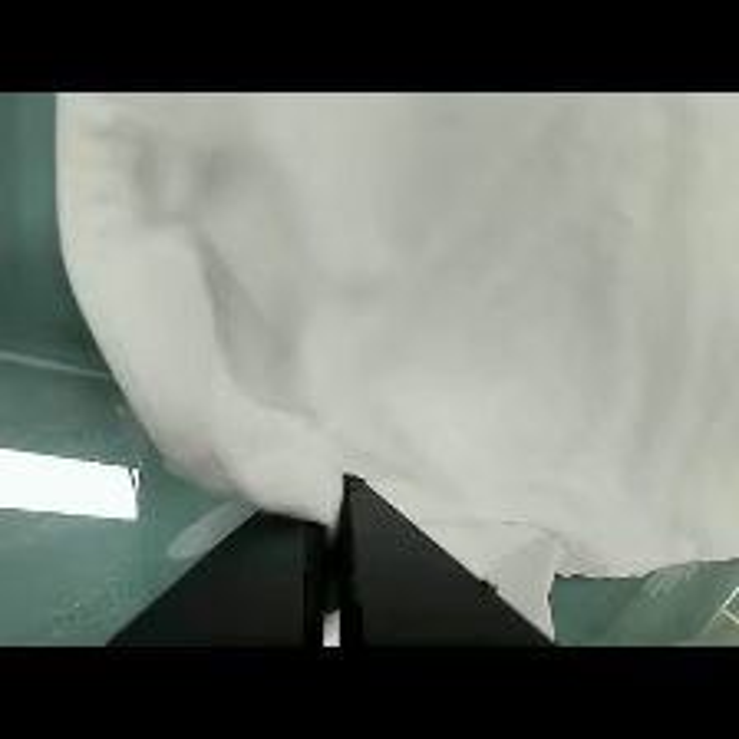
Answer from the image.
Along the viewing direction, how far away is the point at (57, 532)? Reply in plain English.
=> From the viewpoint of this photo, the point at (57, 532) is 6.6 in away.
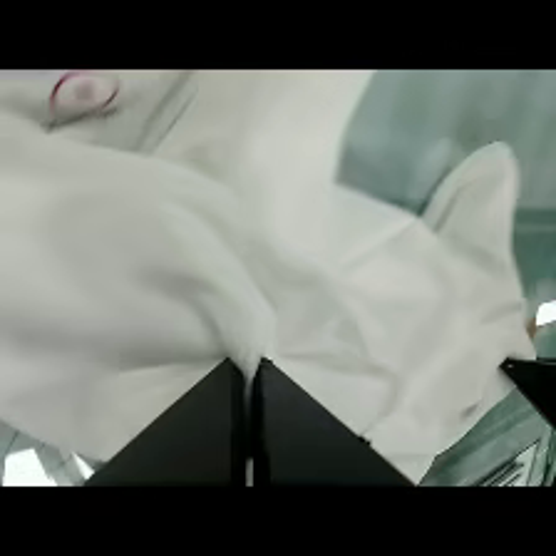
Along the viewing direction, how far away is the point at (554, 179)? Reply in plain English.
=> From the viewpoint of this photo, the point at (554, 179) is 21.8 in away.
